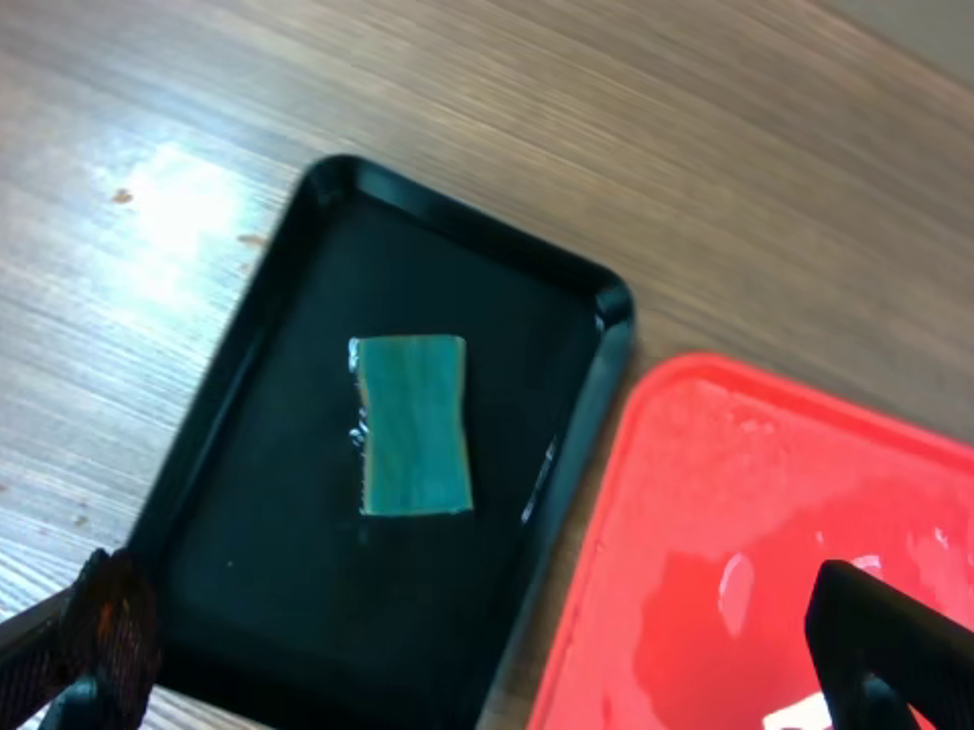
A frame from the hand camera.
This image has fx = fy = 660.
Is the green sponge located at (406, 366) on the left or right of the gripper as seen in the photo?
A: right
B: left
B

Quick check: fingertips to the green sponge, along the approach axis, how far?
A: 16.6 inches
B: 9.2 inches
B

